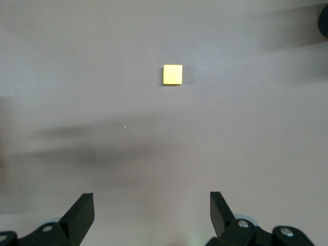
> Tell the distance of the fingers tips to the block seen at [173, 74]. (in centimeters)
40.9 cm
